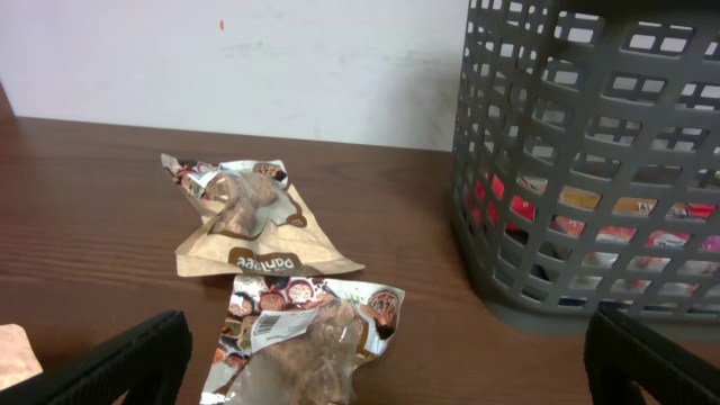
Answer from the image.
A string stretched from the point at (53, 325) to the point at (432, 309) would measure thirty centimetres.
Along the camera's viewing axis, the point at (296, 313) is twenty-eight centimetres out.
Comparing how far the point at (377, 219) and the point at (432, 309) are from the camera, the nearer is the point at (432, 309).
From the viewpoint of this photo, the point at (285, 60) is fifty-five centimetres away.
Of the point at (452, 306) and the point at (637, 251), the more distant from the viewpoint is the point at (452, 306).
distance from the point at (452, 306) to the point at (285, 60) is roughly forty-three centimetres
